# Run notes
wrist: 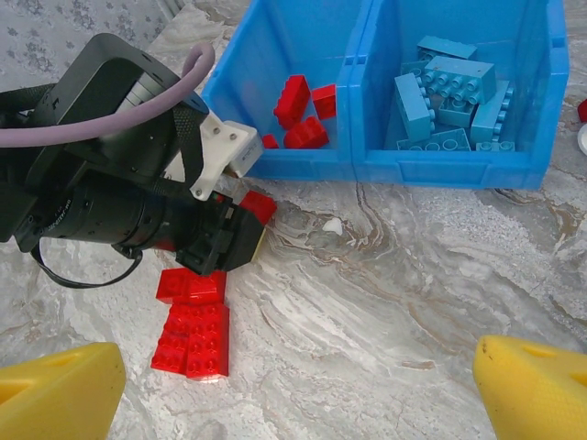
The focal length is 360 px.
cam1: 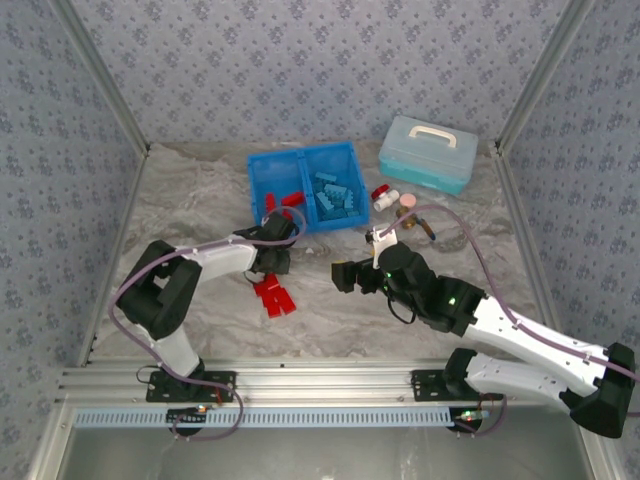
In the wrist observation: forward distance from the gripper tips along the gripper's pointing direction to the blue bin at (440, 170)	23 cm
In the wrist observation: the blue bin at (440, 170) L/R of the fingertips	right
